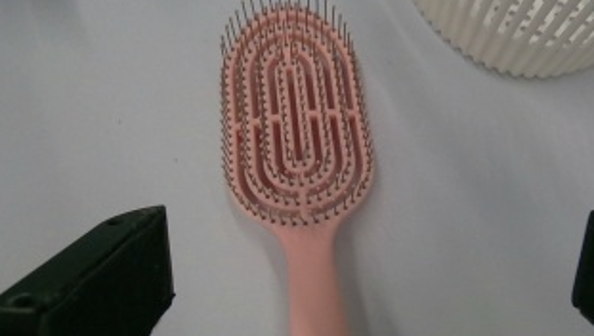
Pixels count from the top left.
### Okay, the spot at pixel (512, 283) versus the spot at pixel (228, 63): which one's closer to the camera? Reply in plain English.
Should be the spot at pixel (512, 283).

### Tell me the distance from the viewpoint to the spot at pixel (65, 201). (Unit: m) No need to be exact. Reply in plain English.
Its depth is about 0.21 m.

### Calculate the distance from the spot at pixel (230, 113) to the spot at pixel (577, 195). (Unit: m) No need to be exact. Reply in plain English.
That's roughly 0.18 m.

